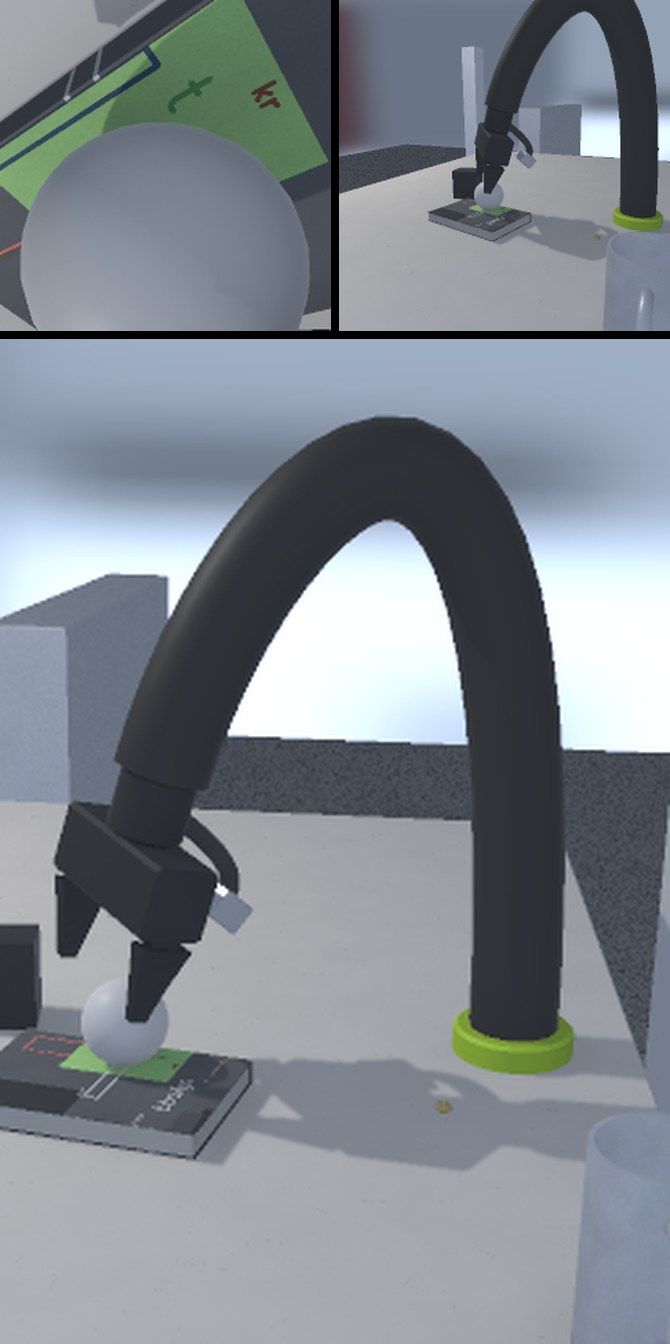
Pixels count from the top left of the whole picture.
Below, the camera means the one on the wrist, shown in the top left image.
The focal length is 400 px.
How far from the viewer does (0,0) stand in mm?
99

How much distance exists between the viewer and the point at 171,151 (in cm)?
7.1

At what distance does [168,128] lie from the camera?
0.261 ft

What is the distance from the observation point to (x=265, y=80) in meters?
0.098

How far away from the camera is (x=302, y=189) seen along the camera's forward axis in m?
0.119

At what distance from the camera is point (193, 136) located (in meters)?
0.077

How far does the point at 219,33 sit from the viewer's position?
0.298ft
